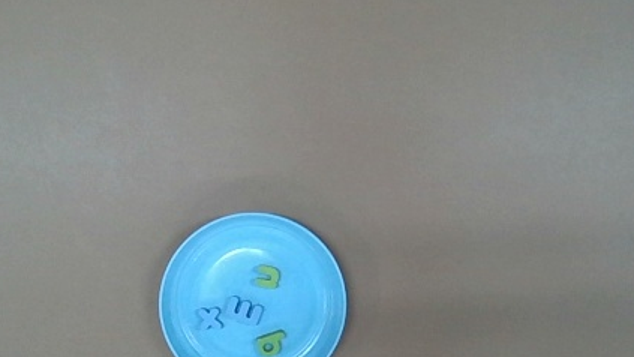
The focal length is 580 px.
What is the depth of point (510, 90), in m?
0.643
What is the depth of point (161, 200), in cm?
63.2
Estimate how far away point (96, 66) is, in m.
0.616
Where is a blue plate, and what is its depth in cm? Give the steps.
Pixel: (252, 290)
Edges: (159, 304), (345, 304)
Apparent size = 345 - 159 = 186 px
Real size ≈ 19.9 cm
Depth = focal length × real size / apparent size = 580 × 19.9 / 186 = 62.1 cm
